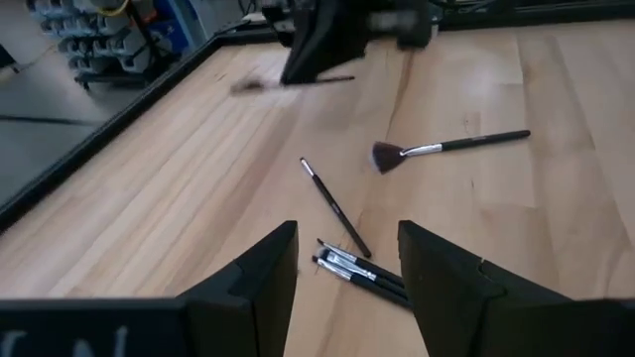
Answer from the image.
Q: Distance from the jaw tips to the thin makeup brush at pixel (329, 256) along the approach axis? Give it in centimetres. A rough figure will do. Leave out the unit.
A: 12
